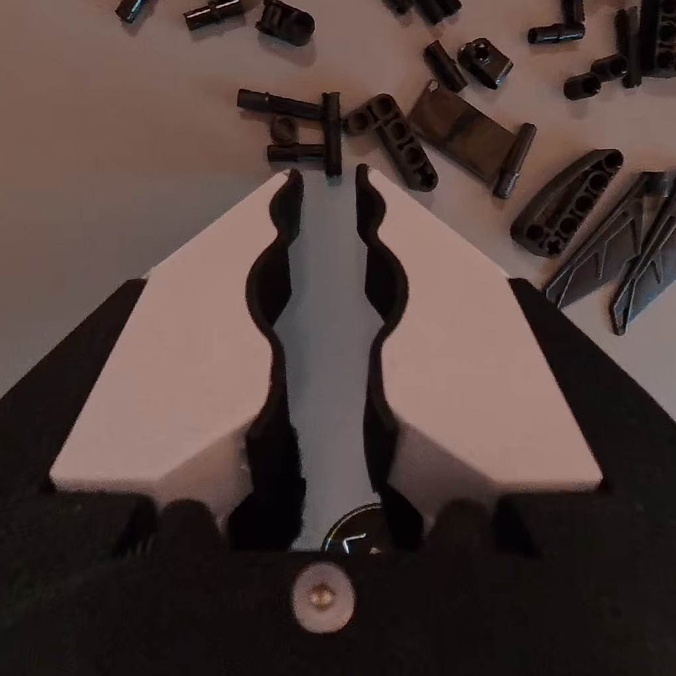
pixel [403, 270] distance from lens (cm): 9.6
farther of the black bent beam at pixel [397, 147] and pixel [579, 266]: pixel [579, 266]
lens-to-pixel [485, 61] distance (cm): 14.0
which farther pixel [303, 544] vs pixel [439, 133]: pixel [303, 544]
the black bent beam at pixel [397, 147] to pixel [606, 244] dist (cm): 7.6
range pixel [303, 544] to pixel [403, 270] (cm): 11.8
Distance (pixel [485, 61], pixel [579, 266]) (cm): 7.2
